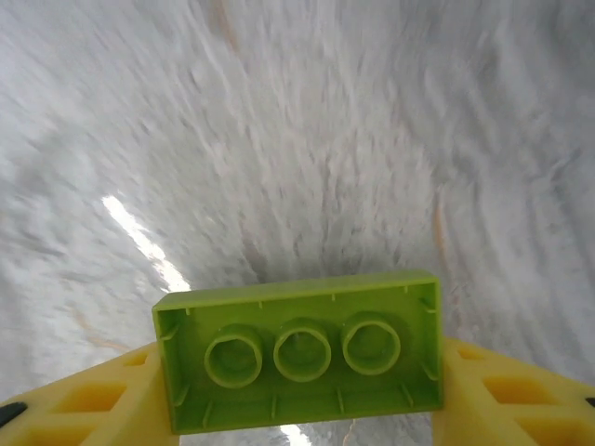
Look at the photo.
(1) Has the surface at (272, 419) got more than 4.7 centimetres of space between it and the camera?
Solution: Yes.
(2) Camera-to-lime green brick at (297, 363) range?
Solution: 8.4 centimetres.
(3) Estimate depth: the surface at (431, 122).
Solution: 10.9 centimetres.
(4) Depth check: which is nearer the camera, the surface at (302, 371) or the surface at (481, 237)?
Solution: The surface at (302, 371).
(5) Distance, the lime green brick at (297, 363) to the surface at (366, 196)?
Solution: 5.3 centimetres.
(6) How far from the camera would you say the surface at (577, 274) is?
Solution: 10.9 centimetres.
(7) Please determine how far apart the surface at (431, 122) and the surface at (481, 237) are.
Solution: 3.8 centimetres.
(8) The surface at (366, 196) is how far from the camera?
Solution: 11.0 centimetres.
